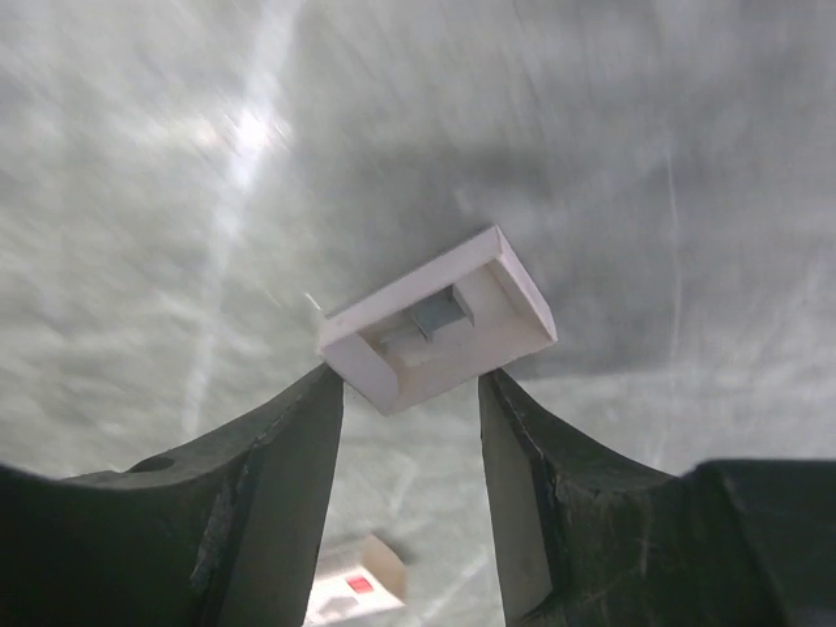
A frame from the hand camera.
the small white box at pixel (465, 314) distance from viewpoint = 13.1 cm
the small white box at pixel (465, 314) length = 5.4 cm
